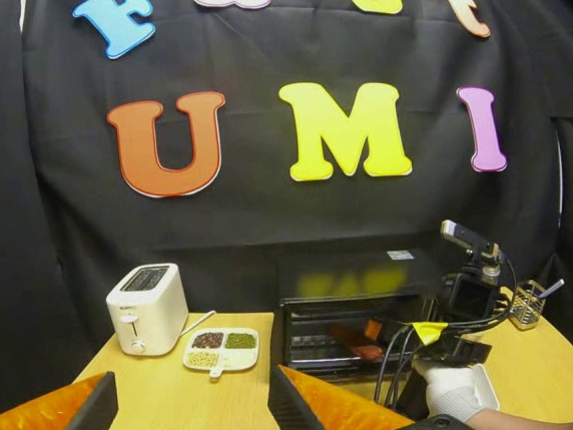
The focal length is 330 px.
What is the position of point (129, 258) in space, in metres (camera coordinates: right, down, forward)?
(-0.423, 0.132, 0.787)

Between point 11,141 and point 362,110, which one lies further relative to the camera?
point 362,110

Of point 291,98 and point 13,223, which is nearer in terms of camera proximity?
point 13,223

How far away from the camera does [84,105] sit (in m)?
0.693

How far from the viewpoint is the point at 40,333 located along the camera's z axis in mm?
627

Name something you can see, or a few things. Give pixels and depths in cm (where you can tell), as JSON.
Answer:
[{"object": "white toaster", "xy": [145, 308], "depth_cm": 54.6}, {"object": "white divided tray", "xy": [221, 350], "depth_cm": 58.7}, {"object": "oven", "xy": [349, 315]}]

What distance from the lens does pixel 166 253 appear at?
0.800 meters

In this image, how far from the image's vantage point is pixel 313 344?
0.568 m

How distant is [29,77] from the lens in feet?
1.948

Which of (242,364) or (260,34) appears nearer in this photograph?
(242,364)

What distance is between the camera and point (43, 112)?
2.077ft

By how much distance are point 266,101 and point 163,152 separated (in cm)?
31.5

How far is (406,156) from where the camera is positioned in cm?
85.2

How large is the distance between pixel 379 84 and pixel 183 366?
3.067 feet

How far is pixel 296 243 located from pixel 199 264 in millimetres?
262

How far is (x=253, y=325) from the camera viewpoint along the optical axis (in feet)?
2.371

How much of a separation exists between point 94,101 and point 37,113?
0.166 m

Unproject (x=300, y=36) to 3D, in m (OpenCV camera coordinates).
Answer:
(0.079, -0.569, 0.783)
